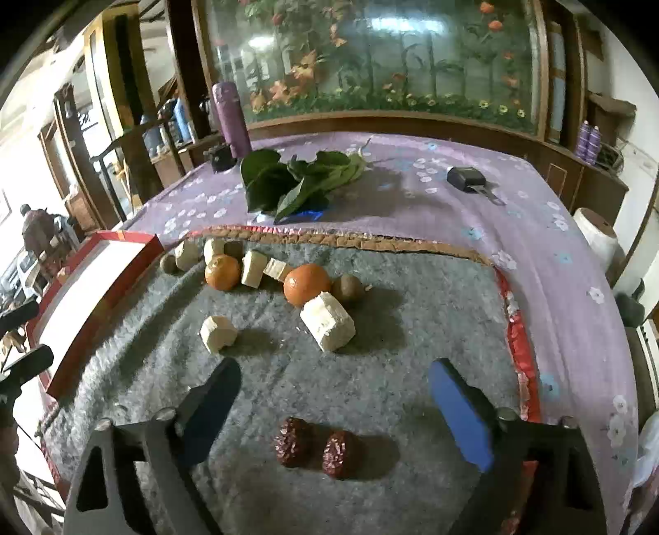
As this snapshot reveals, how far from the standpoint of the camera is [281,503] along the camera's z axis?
100 mm

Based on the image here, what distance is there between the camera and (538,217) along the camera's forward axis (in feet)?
0.81

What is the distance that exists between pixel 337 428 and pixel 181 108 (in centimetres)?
197.5

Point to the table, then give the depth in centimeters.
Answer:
(412, 193), 31.3 centimeters

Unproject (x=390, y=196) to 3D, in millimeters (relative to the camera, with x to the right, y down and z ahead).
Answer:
(78, -127, 311)

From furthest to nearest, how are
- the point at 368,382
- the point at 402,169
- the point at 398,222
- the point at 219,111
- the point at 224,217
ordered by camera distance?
the point at 219,111 > the point at 402,169 > the point at 224,217 > the point at 398,222 > the point at 368,382

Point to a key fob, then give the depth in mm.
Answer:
(467, 178), 295 mm

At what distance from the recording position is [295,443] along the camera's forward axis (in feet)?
0.38

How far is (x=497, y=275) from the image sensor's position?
0.572 ft

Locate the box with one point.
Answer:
(103, 280)

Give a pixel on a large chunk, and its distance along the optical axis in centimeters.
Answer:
(327,321), 15.3 centimeters

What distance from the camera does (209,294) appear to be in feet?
0.72

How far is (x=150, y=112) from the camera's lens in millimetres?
1237

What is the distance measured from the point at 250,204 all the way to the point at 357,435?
27.9 cm

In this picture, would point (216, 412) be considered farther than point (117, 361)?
No

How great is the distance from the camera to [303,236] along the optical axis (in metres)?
0.25

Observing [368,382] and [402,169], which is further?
[402,169]

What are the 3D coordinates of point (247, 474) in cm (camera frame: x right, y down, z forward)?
(-4.8, 10.5, 11.3)

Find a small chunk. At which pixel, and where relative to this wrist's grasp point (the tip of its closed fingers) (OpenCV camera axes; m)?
(218,333), offset (-0.080, -0.007, 0.035)

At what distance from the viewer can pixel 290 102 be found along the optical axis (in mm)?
1085

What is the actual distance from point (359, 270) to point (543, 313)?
0.17 m

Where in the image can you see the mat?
(391, 370)

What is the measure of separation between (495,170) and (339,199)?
30.8 cm
